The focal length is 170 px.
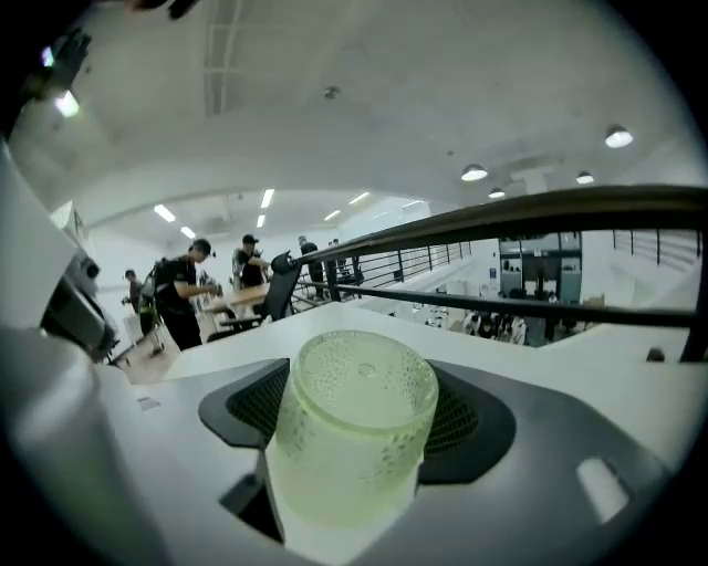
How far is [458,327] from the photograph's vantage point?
415.7cm

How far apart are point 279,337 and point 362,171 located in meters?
3.218

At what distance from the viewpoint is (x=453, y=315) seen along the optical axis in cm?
427.0

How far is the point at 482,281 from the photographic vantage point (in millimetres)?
5460

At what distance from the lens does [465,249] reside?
5418 mm

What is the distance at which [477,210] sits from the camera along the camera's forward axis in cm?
30.7

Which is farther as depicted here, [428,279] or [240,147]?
[428,279]

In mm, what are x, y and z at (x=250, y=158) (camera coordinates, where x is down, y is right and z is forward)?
(-1712, -1436, 1805)

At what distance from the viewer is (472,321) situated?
12.570 feet

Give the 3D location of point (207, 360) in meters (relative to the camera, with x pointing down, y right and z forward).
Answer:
(0.213, -0.388, 0.335)

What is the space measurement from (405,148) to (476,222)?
382.8 cm

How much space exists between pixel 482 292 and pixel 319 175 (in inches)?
253.52

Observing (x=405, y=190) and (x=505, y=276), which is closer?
(x=405, y=190)

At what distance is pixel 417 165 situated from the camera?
3.262m

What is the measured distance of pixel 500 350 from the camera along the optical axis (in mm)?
216

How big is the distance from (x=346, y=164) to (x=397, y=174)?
124.2 centimetres

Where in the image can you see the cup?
(354, 442)

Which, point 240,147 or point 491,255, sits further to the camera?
point 491,255
